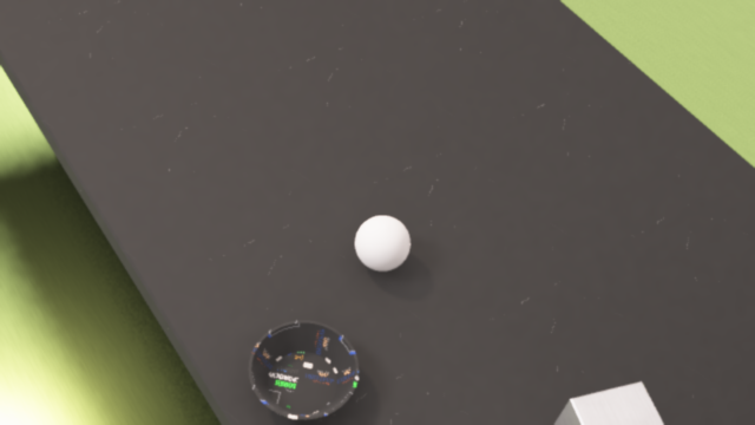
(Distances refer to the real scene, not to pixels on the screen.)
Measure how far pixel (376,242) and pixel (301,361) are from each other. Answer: 105 millimetres.
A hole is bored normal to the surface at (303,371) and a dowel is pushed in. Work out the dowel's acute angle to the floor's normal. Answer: 0 deg.
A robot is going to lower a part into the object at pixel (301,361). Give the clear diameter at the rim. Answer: 72 millimetres.
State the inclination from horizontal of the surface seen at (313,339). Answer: 60 deg.
